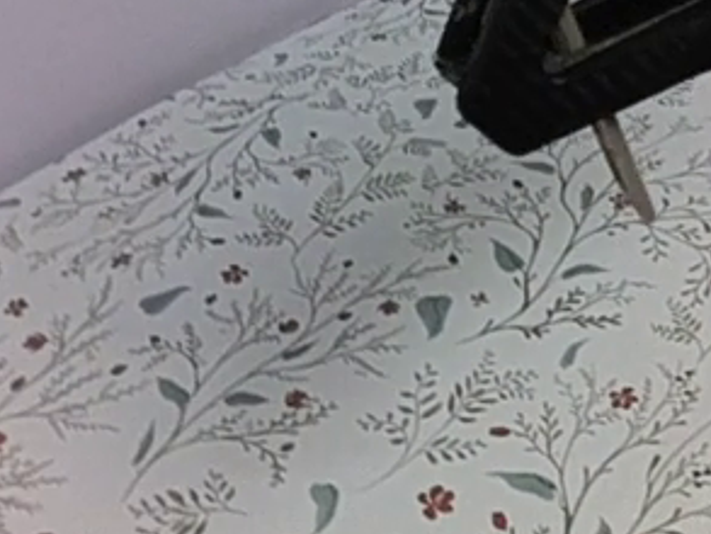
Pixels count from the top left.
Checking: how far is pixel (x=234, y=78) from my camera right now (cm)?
~69.8 cm
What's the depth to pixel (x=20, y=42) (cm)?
~58.4 cm
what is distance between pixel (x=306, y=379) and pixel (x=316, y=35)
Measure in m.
~0.424 m
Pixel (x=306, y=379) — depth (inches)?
~16.6 in
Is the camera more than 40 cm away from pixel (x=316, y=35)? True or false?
True
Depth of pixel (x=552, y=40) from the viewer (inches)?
~5.1 in
